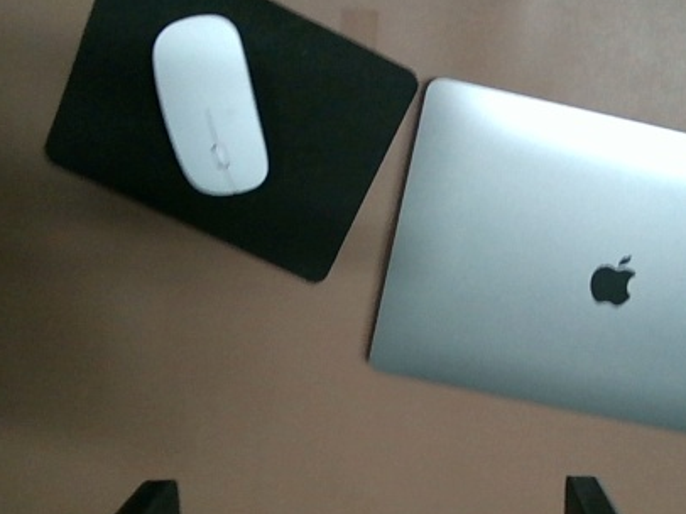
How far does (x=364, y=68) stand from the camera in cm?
42.0

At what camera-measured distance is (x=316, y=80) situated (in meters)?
0.43

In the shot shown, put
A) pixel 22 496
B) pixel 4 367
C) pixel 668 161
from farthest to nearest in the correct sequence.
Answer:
pixel 22 496 > pixel 4 367 > pixel 668 161

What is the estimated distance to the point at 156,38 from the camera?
43.1 centimetres

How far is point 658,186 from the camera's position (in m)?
0.41

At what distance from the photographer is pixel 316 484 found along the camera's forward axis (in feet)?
1.71

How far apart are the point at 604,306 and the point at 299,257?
0.22 meters

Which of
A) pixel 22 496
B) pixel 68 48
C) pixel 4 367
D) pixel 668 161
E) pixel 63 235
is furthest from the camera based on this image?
pixel 22 496

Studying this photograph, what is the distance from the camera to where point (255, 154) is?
1.418 ft

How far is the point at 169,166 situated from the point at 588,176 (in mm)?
281

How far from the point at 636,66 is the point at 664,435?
0.899 ft

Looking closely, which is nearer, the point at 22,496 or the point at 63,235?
the point at 63,235

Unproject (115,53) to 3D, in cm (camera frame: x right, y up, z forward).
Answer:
(-14.6, 13.2, 43.8)

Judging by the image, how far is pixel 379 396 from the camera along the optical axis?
1.612ft

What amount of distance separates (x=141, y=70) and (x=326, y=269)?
17.9 centimetres

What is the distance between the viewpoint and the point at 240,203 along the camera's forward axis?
458 mm

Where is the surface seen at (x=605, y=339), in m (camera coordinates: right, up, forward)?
(0.187, -0.058, 0.449)

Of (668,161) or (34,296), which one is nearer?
(668,161)

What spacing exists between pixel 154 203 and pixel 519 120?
0.25 meters

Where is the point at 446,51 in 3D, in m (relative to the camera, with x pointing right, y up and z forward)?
(0.067, 0.132, 0.411)

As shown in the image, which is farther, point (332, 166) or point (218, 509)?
point (218, 509)

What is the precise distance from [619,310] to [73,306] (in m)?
0.39

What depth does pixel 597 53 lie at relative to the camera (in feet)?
1.31
